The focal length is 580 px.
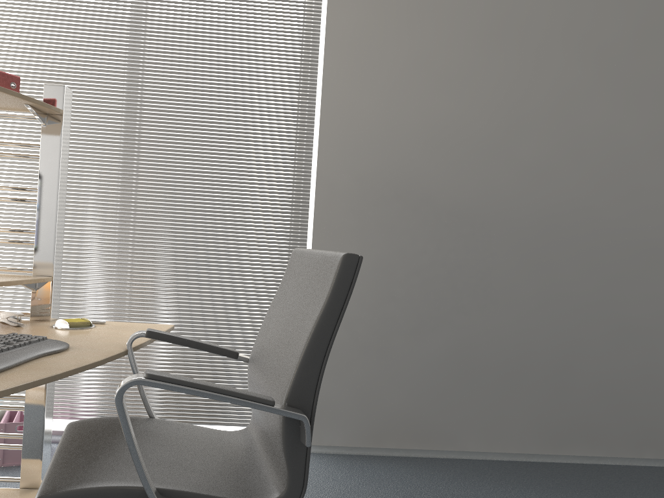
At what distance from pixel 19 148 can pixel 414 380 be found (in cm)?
234

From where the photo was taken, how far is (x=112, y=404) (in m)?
2.95

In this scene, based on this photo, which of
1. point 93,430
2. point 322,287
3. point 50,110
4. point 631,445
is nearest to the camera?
point 322,287

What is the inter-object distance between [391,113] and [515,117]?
651 millimetres

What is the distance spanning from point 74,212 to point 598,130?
2761 millimetres

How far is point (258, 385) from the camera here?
1.53 metres

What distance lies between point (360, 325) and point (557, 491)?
3.90ft

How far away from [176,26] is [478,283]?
2.05 m

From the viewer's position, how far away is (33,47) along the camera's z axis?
2914 millimetres

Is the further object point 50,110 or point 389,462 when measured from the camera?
point 389,462

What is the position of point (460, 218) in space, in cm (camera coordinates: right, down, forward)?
(67, -16, 300)

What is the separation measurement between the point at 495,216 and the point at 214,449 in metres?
2.02

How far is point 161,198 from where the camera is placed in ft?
9.70

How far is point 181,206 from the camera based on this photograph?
2.96 m

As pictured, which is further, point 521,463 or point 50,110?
point 521,463

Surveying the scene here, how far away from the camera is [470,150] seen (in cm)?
300

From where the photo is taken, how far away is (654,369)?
308 cm

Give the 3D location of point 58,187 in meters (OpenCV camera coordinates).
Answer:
(-0.96, -0.22, 2.03)

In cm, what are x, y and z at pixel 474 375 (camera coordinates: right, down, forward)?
(74, 66, 301)

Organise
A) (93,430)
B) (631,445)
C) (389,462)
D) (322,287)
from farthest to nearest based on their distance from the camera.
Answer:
(631,445) → (389,462) → (93,430) → (322,287)

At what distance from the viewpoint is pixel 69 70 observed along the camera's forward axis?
9.60ft

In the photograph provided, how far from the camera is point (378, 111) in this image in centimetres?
296
